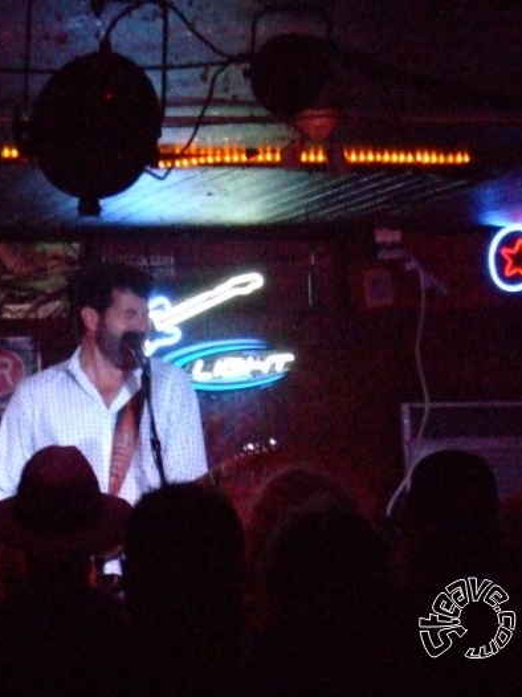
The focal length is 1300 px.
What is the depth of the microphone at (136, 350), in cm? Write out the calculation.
Opposite edges: (131, 330), (137, 368)
Actual span across the view ≈ 15.0 cm
Span in the image = √((137 − 131)² + (368 − 330)²) = 38 px
Depth = focal length × actual span / span in the image = 1300 × 15.0 / 38 = 513.2 cm
